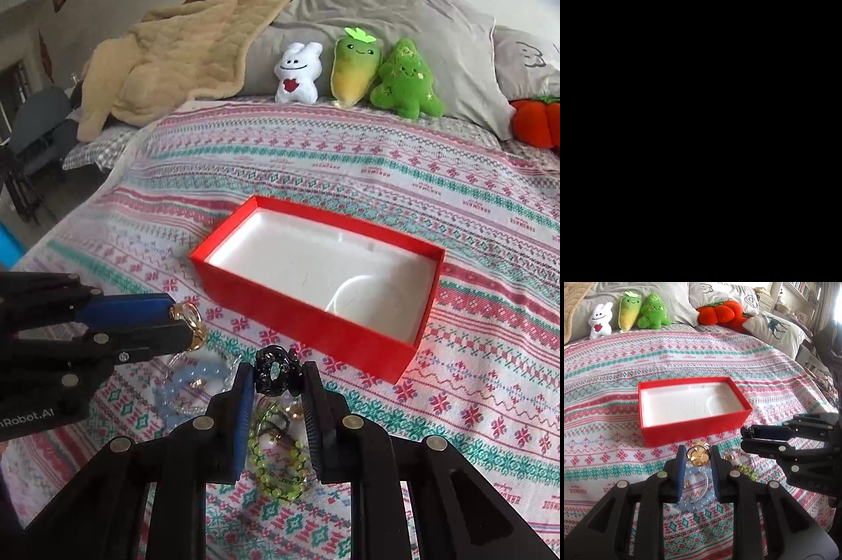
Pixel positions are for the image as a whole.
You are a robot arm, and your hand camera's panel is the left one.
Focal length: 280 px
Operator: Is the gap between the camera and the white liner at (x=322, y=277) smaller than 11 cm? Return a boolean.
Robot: false
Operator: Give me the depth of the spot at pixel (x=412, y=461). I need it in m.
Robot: 0.059 m
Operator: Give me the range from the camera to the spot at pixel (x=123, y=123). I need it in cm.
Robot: 84.9 cm
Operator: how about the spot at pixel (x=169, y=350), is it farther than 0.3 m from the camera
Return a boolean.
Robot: false
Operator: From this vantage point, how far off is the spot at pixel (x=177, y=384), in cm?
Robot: 20.0 cm
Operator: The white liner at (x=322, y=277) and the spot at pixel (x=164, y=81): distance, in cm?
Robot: 93.1 cm
